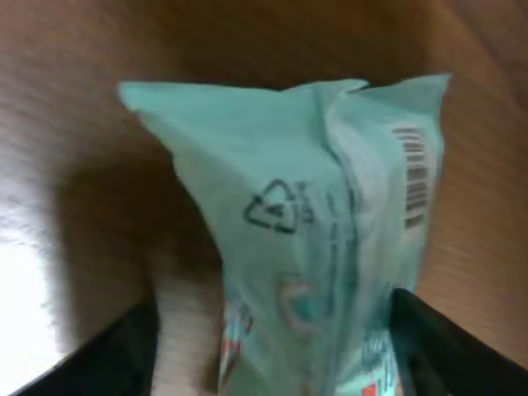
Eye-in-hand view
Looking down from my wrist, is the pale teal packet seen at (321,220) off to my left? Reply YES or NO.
NO
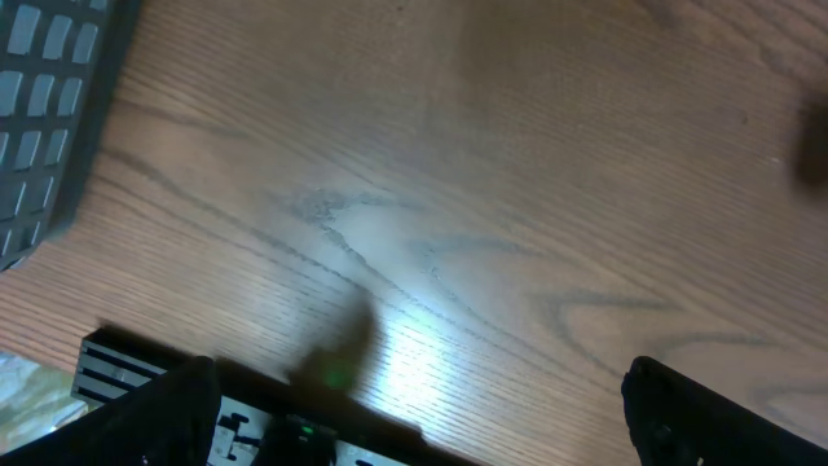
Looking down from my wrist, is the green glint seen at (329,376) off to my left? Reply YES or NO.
YES
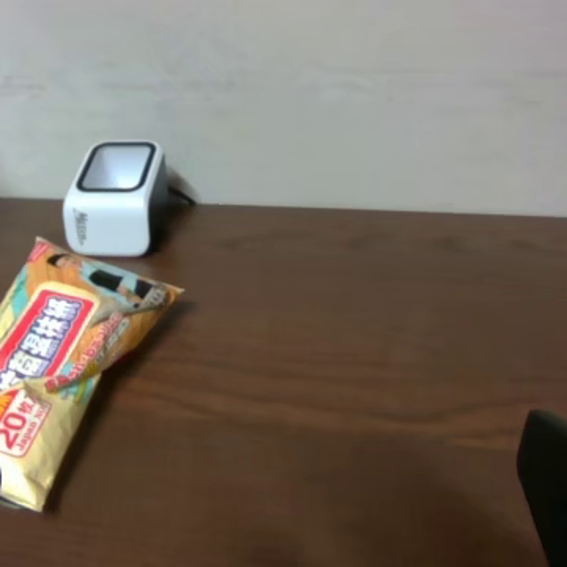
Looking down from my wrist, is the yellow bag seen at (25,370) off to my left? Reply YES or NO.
YES
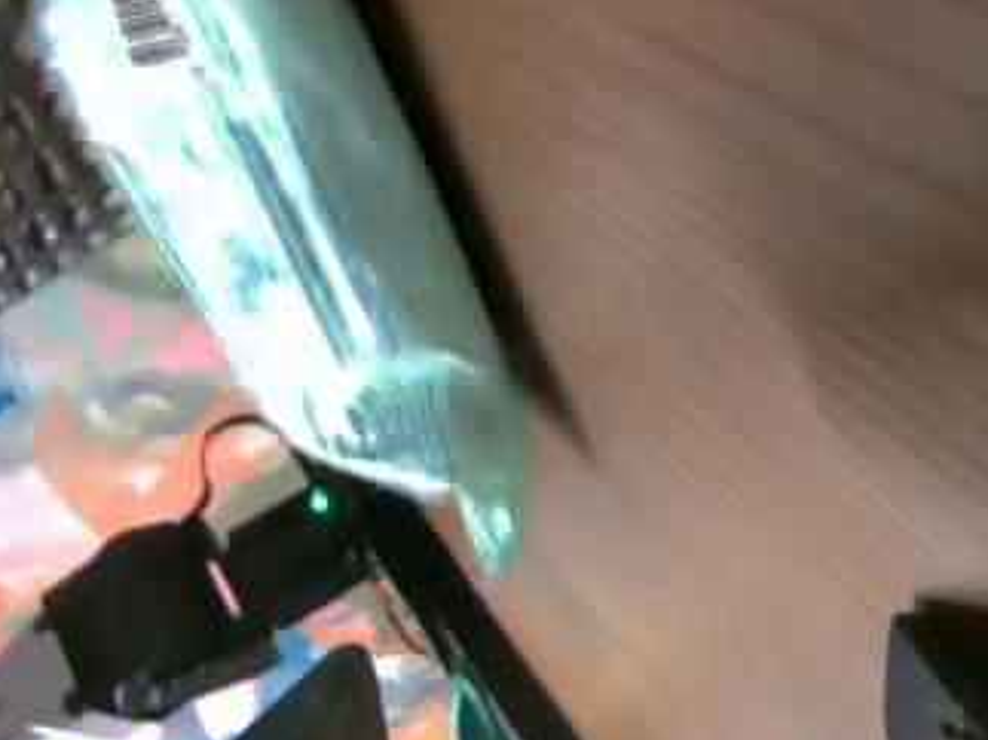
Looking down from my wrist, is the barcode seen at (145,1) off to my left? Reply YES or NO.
YES
